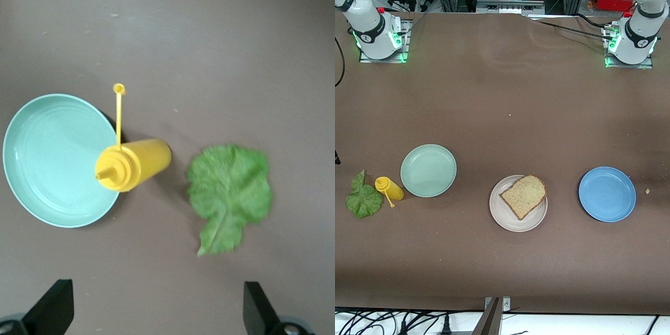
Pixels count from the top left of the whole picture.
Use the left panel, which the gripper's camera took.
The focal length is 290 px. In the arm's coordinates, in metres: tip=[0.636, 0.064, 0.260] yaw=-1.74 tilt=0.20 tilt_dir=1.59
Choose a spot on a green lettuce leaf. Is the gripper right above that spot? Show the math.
Green lettuce leaf: at (230, 191)
Going straight down, the gripper lands at: (206, 197)
Gap right in the picture ~ 0.032 m
Gap up in the picture ~ 0.009 m
Picture right, in the arm's axes = (cos(yaw), sin(yaw)) = (cos(-1.74), sin(-1.74)) = (-0.168, -0.986)
Picture up, in the arm's axes = (-sin(yaw), cos(yaw)) = (0.986, -0.168)
Move = gap right * picture right + gap up * picture up = 0.032 * (-0.168, -0.986) + 0.009 * (0.986, -0.168) = (0.003, -0.033) m
New position = tip + move = (0.636, 0.064) + (0.003, -0.033) = (0.639, 0.031) m
Distance to move = sqrt(0.003**2 + (-0.033)**2) = 0.033 m
Lined up (within 0.02 m)? 0.033 >= 0.02, so no
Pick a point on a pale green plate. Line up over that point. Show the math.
Pale green plate: at (50, 150)
Going straight down, the gripper lands at: (206, 197)
Gap right in the picture ~ -0.243 m
Gap up in the picture ~ 0.066 m
Picture right, in the arm's axes = (cos(yaw), sin(yaw)) = (cos(-1.74), sin(-1.74)) = (-0.168, -0.986)
Picture up, in the arm's axes = (-sin(yaw), cos(yaw)) = (0.986, -0.168)
Move = gap right * picture right + gap up * picture up = -0.243 * (-0.168, -0.986) + 0.066 * (0.986, -0.168) = (0.106, 0.229) m
New position = tip + move = (0.636, 0.064) + (0.106, 0.229) = (0.742, 0.293) m
Distance to move = sqrt(0.106**2 + 0.229**2) = 0.252 m
Lined up already (within 0.02 m)? 0.252 >= 0.02, so no
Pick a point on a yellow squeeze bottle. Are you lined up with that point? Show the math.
Yellow squeeze bottle: at (131, 164)
Going straight down, the gripper lands at: (206, 197)
Gap right in the picture ~ -0.059 m
Gap up in the picture ~ 0.058 m
Picture right, in the arm's axes = (cos(yaw), sin(yaw)) = (cos(-1.74), sin(-1.74)) = (-0.168, -0.986)
Picture up, in the arm's axes = (-sin(yaw), cos(yaw)) = (0.986, -0.168)
Move = gap right * picture right + gap up * picture up = -0.059 * (-0.168, -0.986) + 0.058 * (0.986, -0.168) = (0.067, 0.048) m
New position = tip + move = (0.636, 0.064) + (0.067, 0.048) = (0.703, 0.112) m
Distance to move = sqrt(0.067**2 + 0.048**2) = 0.082 m
Lined up (within 0.02 m)? 0.082 >= 0.02, so no
